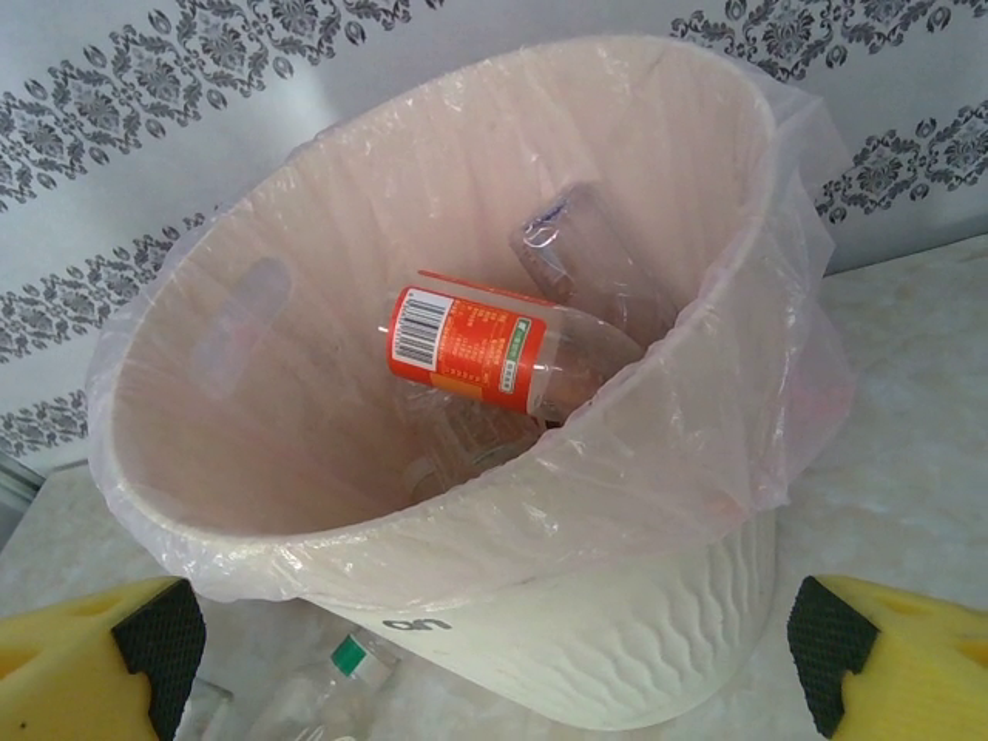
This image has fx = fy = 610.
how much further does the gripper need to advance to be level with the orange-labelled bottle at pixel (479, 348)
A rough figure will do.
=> Around 197 mm to go.
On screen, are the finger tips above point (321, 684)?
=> Yes.
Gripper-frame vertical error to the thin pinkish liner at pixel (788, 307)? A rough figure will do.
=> Just 22 mm up.
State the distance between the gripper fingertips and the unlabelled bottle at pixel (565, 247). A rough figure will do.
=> That's about 256 mm.
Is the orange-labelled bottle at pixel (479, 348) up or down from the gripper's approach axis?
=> Move the gripper down.
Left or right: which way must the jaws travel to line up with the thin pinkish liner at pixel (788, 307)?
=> Hmm, right.
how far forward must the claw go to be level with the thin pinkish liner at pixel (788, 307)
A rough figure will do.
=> 75 mm forward.
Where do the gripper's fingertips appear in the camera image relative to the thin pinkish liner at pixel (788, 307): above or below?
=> In the camera image, the gripper's fingertips are below the thin pinkish liner at pixel (788, 307).
